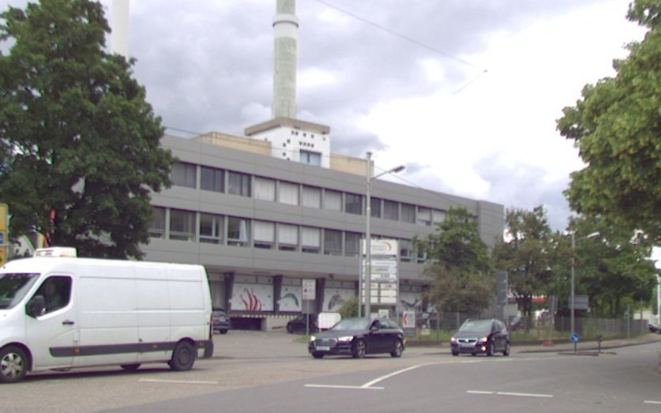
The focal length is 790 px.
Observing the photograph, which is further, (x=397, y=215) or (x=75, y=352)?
(x=397, y=215)

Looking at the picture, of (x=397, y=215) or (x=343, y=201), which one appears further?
(x=397, y=215)

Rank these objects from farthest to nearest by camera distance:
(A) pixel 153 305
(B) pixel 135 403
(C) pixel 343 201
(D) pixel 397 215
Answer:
1. (D) pixel 397 215
2. (C) pixel 343 201
3. (A) pixel 153 305
4. (B) pixel 135 403

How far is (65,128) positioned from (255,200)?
33195 millimetres

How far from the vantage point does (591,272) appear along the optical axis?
73.2 metres

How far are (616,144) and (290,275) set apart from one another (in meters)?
44.8

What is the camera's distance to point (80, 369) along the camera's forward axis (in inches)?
595

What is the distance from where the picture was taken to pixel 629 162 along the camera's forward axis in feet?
57.2

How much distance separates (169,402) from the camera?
11506 mm

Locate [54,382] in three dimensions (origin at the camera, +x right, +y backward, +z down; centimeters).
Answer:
(-522, -1457, 324)

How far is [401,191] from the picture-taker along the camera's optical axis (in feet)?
229

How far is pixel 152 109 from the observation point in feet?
85.1

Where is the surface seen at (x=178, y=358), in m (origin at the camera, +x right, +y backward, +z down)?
(-3.40, -17.21, 3.29)

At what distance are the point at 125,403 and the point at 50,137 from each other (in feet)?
51.5

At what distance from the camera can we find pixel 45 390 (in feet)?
42.2

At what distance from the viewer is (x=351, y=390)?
14.0m

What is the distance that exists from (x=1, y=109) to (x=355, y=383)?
15806 millimetres

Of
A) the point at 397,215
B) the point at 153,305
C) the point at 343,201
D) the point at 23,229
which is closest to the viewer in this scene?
the point at 153,305

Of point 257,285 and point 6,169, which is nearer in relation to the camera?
point 6,169

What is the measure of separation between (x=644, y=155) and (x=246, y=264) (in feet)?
135

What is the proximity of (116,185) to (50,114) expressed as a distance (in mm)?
3757

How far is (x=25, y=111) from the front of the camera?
28.8 metres

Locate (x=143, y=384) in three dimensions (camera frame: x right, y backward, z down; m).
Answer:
(-3.49, -14.37, 3.20)
